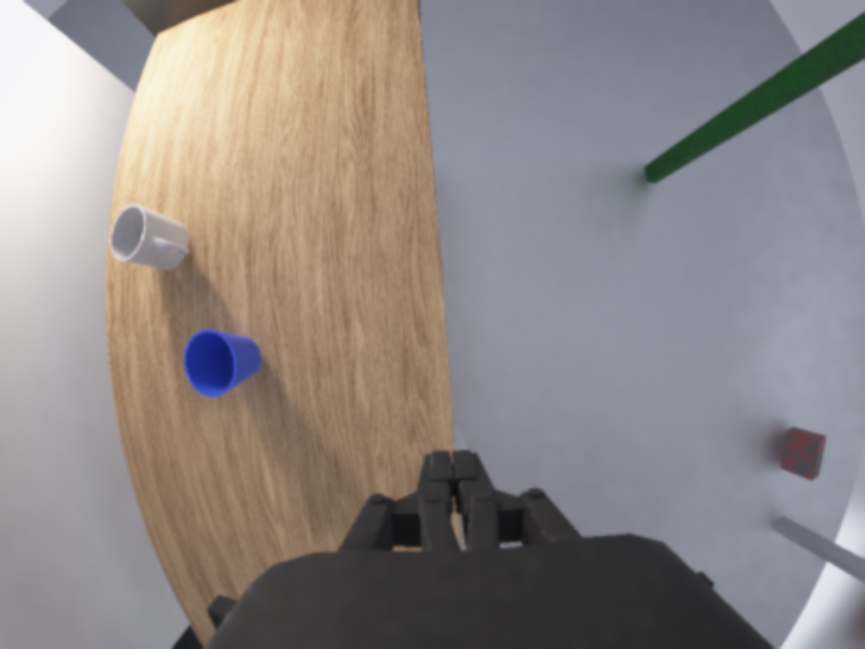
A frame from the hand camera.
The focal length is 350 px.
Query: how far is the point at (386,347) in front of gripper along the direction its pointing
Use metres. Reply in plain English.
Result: Along the gripper's pointing direction, the point at (386,347) lies ahead of the fingertips by 0.294 metres.
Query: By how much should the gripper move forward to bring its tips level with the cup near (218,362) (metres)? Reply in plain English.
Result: Counting only the direction the gripper points, the cup near (218,362) is ahead of the jaw tips by 0.262 metres.
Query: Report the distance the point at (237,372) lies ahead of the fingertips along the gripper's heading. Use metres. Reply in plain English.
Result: The remaining forward travel before the fingers are even with the point at (237,372) is 0.207 metres.
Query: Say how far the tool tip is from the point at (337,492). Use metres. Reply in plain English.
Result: Distance from the claw tips to the point at (337,492) is estimated at 0.364 metres.
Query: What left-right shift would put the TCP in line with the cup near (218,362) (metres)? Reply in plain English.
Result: The sideways correction needed to align the end effector with the cup near (218,362) is 0.285 metres left.
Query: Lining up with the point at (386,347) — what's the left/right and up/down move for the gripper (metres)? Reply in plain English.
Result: Along its own axes, the gripper should go toward the point at (386,347) by 0.067 metres left and 0.030 metres up.
